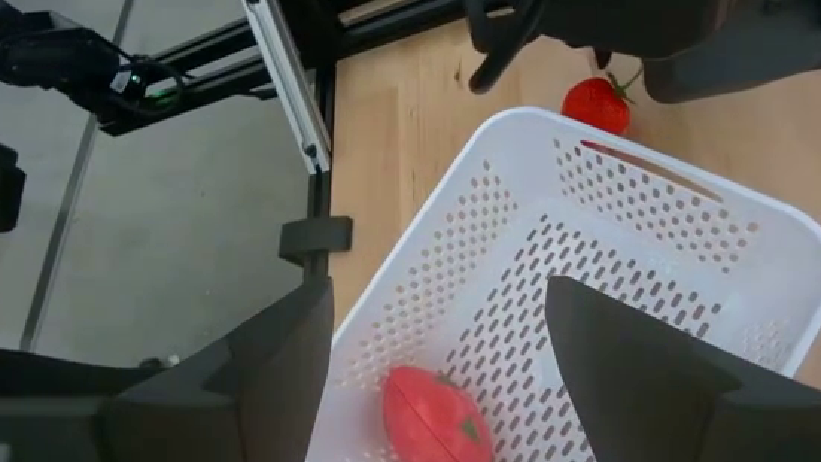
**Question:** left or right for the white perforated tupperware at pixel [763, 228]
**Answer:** In the photo, the white perforated tupperware at pixel [763, 228] is found to the right of the gripper.

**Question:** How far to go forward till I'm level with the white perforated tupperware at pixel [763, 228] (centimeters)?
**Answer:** The approach-axis offset between the TCP and the white perforated tupperware at pixel [763, 228] is 7.4 centimeters.

